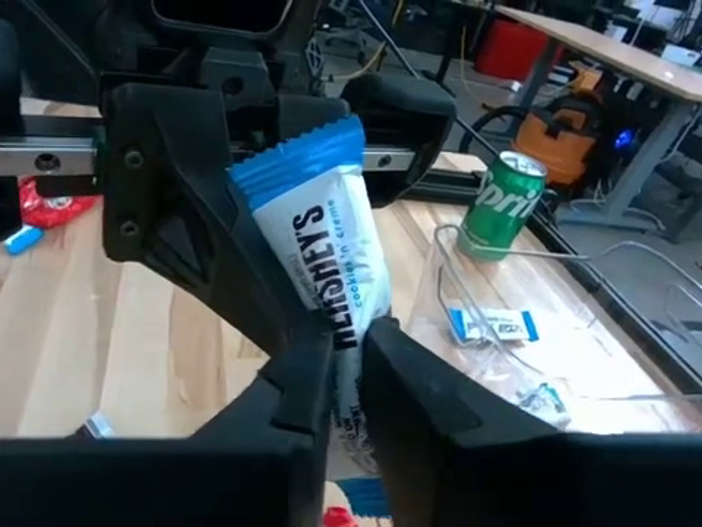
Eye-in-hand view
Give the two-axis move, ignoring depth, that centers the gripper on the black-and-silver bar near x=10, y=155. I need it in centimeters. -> 8.9 cm to the left and 3.8 cm up
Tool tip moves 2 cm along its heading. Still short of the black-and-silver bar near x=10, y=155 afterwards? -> yes
